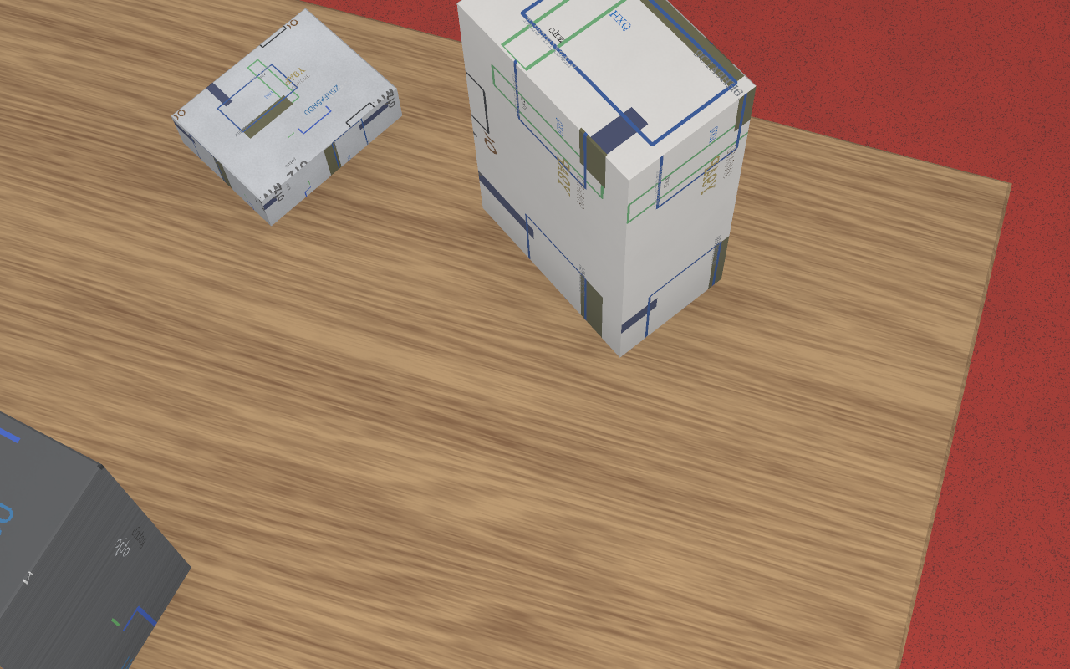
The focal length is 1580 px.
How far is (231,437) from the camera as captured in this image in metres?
0.712

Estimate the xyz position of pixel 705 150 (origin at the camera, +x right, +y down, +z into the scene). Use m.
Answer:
(0.064, -0.070, 0.597)

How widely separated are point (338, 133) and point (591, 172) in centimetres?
18.8

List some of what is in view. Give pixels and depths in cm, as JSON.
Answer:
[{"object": "box", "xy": [608, 150], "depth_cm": 57.4}]

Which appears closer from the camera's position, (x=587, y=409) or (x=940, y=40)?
(x=587, y=409)

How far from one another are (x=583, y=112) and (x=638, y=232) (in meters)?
0.059

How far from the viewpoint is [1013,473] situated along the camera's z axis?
1.342 m

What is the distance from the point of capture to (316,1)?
1.557 m

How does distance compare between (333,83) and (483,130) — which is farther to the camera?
(333,83)

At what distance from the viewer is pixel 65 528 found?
21.89 inches

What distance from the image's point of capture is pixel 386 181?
762 mm

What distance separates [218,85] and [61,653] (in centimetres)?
28.8

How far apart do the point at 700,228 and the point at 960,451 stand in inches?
30.06

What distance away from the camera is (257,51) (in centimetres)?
76.3

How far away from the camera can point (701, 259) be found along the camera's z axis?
0.694 meters

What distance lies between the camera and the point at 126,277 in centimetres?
74.5

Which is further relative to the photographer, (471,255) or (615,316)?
(471,255)

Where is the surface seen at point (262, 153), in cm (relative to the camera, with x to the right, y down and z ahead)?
(-12.8, -8.5, 74.0)
